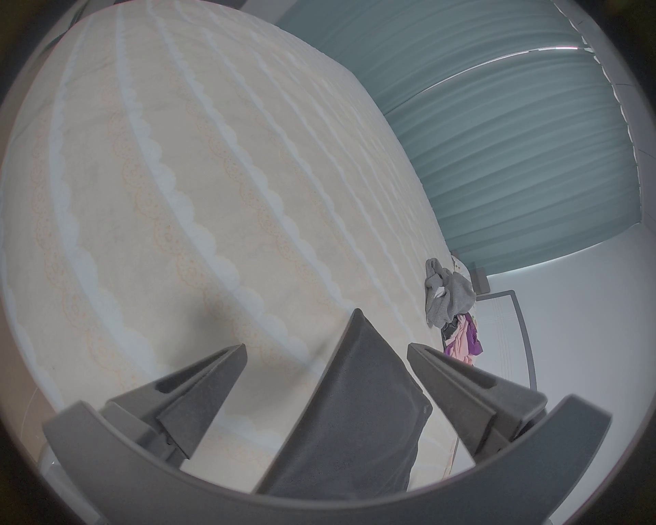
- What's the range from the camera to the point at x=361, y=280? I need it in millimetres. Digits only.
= 233
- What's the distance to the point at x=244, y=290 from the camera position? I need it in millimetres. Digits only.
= 125
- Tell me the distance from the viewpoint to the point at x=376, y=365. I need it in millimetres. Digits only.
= 194
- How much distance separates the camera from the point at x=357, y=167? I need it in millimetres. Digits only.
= 320
